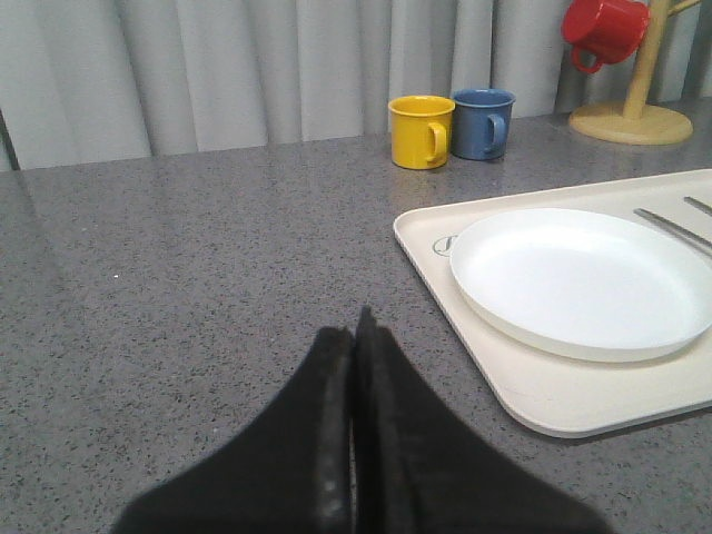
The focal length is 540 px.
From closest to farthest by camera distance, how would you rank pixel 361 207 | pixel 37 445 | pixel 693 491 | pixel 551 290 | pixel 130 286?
1. pixel 693 491
2. pixel 37 445
3. pixel 551 290
4. pixel 130 286
5. pixel 361 207

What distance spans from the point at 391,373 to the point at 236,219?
0.463 metres

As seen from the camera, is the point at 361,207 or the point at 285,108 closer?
the point at 361,207

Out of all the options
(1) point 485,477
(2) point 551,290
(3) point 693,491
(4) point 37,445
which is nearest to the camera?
(1) point 485,477

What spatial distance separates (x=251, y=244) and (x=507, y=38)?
481mm

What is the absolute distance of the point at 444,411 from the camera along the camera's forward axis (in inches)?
3.17

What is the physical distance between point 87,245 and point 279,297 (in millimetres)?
206

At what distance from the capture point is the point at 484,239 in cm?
46.7

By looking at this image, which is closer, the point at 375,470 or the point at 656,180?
the point at 375,470

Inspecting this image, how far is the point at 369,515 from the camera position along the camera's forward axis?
0.078m

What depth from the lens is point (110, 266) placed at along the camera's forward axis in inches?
18.40

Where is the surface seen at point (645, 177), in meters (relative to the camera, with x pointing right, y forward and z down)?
(0.297, 0.566, -0.067)

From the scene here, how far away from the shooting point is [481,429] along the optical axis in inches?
11.99

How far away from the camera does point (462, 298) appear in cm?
41.0

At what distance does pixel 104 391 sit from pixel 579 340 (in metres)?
0.304

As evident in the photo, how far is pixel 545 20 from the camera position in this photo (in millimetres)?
734

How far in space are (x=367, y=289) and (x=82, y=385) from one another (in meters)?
0.204

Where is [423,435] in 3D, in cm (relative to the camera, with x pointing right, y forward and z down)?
(0.9, 7.3, 2.6)

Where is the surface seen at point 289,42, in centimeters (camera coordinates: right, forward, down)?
(-8.4, 68.2, -24.8)

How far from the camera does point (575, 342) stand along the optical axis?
0.337 metres

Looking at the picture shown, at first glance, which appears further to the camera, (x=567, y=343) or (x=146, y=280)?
(x=146, y=280)

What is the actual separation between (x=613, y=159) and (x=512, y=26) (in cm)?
23.1

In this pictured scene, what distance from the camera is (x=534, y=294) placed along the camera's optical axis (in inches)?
16.09
